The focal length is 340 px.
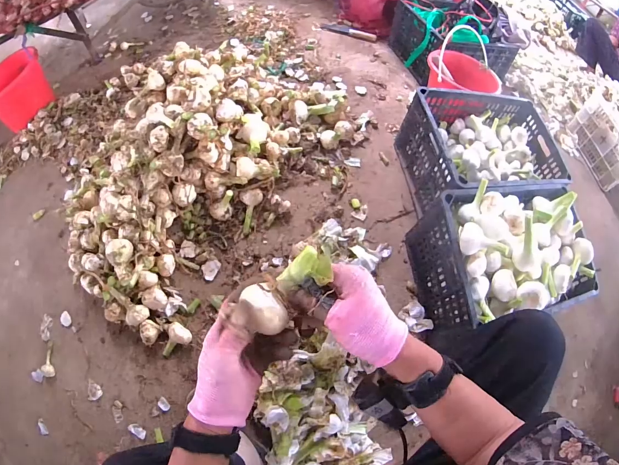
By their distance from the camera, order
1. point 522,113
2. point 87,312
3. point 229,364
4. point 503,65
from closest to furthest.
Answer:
point 229,364 → point 87,312 → point 522,113 → point 503,65

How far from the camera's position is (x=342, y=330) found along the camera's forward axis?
0.285 metres

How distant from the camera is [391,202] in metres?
0.890

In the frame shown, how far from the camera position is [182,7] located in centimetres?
127.5

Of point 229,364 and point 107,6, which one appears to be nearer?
point 229,364

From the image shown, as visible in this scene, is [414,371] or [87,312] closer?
[414,371]

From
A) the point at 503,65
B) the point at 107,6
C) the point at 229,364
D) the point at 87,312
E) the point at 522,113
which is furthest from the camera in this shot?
the point at 107,6

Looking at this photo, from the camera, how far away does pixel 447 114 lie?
864mm

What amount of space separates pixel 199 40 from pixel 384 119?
803mm

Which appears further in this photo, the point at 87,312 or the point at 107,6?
the point at 107,6

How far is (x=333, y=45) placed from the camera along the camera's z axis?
1174 mm

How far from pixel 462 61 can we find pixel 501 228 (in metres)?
0.693

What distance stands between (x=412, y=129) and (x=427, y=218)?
0.262 m

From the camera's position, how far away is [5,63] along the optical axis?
71.5 centimetres

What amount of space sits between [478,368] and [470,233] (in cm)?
25.1

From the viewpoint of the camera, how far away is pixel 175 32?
1.176 meters

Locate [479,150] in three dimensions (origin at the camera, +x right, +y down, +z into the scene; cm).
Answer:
(47.4, -22.4, 82.7)

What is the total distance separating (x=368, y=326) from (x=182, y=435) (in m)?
0.198

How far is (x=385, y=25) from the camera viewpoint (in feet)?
3.772

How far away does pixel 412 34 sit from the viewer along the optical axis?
1072 mm

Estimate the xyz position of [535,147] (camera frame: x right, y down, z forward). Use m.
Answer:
(0.712, -0.262, 0.853)

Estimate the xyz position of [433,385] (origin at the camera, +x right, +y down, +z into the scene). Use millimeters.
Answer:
(123, 145, 285)

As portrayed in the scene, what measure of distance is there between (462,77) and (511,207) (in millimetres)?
565
